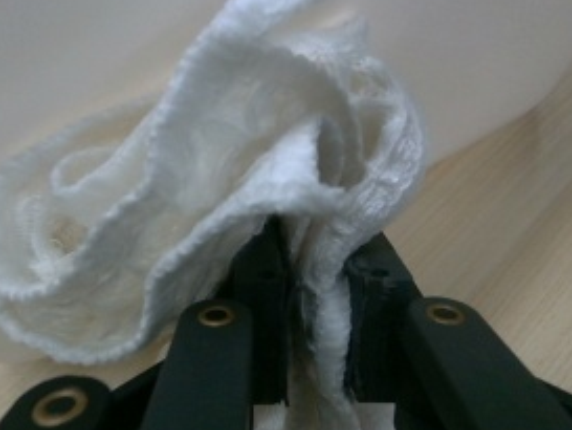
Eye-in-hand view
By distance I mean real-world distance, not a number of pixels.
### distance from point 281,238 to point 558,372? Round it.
0.11 m.

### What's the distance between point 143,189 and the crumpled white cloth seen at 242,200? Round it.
0.02 m.

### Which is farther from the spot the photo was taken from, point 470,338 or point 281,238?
Point 281,238.

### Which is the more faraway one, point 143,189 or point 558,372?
Point 558,372.

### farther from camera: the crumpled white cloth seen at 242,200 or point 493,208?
Point 493,208.

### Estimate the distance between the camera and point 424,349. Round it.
0.06 m.

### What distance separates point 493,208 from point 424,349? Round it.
0.12 m.

